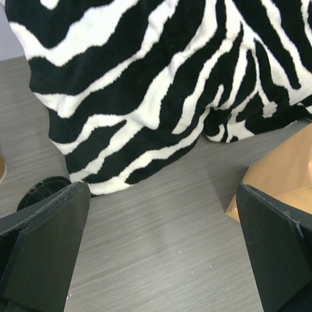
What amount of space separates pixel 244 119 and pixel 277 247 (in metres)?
0.419

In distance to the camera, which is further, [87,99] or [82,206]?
[87,99]

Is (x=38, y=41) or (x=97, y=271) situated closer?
(x=38, y=41)

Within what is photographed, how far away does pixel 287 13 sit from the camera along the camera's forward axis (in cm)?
38.8

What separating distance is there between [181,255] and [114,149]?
219 mm

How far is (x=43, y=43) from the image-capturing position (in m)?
0.362

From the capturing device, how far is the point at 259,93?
1.409 ft

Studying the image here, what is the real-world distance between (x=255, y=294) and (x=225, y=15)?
0.460 meters

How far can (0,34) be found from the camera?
49.5 cm

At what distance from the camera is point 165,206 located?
1.548ft

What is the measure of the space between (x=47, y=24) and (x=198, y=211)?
38.2 cm

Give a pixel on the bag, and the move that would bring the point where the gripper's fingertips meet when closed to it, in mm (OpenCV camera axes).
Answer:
(298, 169), offset (152, -4, 122)

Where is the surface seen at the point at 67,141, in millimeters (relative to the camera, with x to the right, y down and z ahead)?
(-143, -23, 423)

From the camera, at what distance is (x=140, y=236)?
0.453 metres

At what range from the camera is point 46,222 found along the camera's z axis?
0.321ft

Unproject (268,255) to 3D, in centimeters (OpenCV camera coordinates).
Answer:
(4.7, 4.1, 10.3)

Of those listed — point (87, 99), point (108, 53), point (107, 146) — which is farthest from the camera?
point (107, 146)

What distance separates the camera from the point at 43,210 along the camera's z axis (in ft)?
0.332
